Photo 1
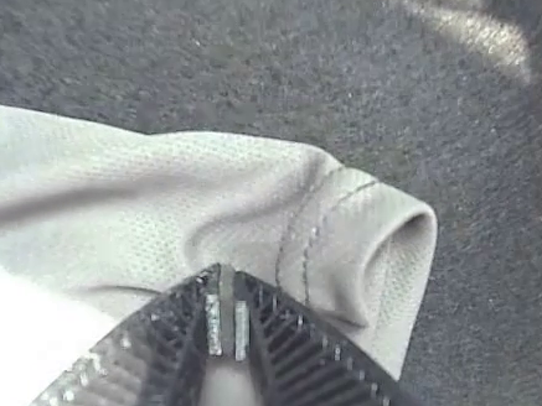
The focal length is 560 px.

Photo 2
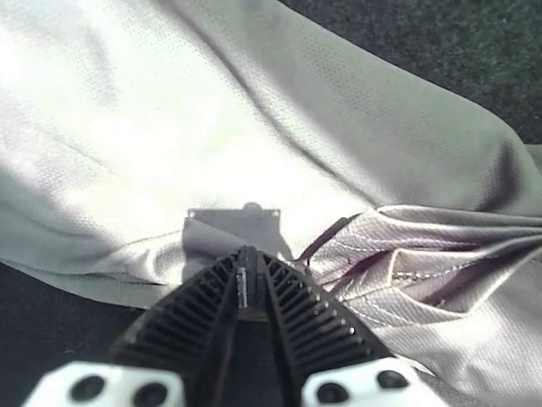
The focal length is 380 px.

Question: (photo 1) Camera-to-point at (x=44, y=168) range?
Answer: approx. 127 millimetres

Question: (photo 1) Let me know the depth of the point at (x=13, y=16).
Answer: approx. 133 millimetres

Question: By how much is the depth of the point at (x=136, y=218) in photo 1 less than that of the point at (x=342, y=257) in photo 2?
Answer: 23 millimetres

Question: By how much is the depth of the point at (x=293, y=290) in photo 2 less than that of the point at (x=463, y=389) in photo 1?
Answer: 47 millimetres

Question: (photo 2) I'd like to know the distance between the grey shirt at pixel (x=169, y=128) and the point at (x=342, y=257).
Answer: approx. 85 millimetres

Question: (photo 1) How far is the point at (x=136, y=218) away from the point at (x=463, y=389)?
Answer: approx. 99 millimetres

